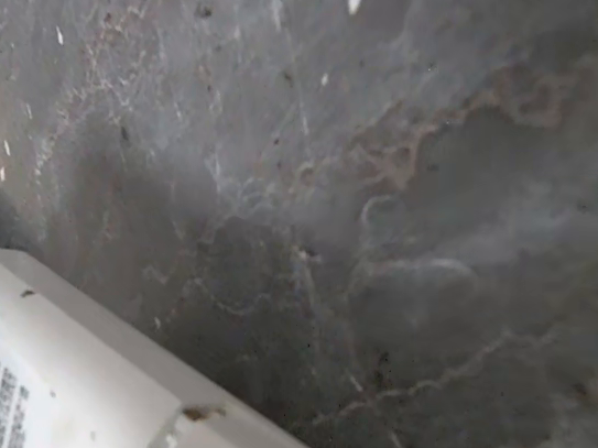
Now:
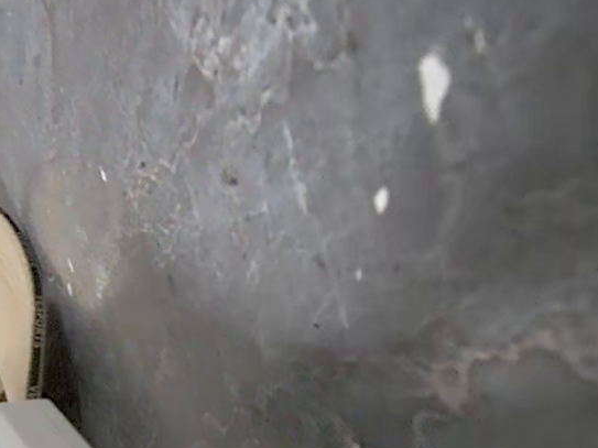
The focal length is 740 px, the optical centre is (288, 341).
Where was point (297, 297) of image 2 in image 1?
[259, 119]
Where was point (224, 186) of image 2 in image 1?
[196, 20]
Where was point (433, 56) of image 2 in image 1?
out of view
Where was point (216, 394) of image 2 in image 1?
[160, 243]
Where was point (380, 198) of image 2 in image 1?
out of view
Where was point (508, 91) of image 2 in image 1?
out of view
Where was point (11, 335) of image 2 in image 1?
out of view
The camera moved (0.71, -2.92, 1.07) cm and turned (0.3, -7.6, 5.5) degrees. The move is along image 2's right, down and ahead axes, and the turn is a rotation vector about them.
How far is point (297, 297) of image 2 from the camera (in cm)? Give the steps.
Same point in image 1: (259, 119)
Lens distortion: small, but non-square pixels can throw off triangulation
Depth ≈ 11.8 cm
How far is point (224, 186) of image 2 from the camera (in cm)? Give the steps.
Same point in image 1: (196, 20)
Lens distortion: small, but non-square pixels can throw off triangulation
Depth ≈ 13.1 cm
